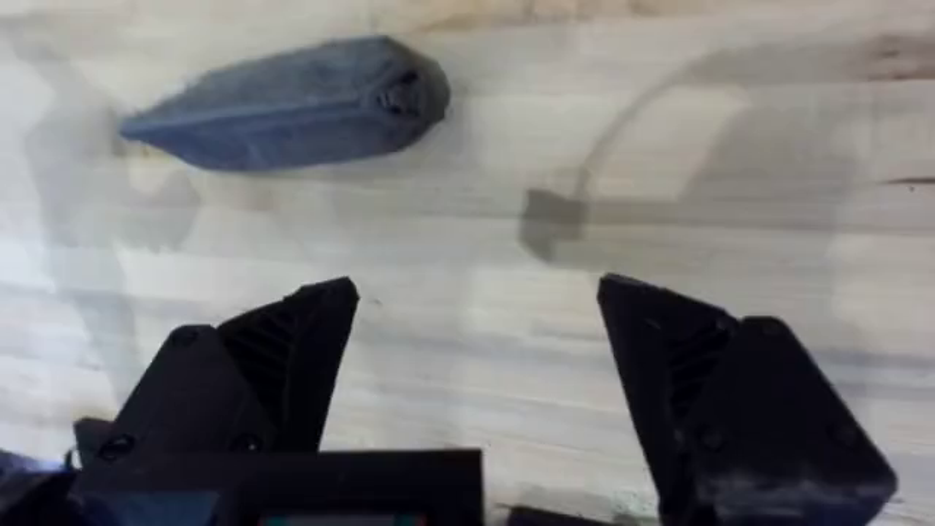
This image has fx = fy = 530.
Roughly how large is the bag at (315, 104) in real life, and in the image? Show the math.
Physical size ~ 23.8 cm
Endpoints: (124, 137), (446, 83)
Size in pixels = sqrt((446 - 124)**2 + (137 - 83)**2) = 326 px
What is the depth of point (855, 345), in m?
0.346
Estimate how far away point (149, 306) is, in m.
0.534
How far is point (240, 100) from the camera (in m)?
0.367
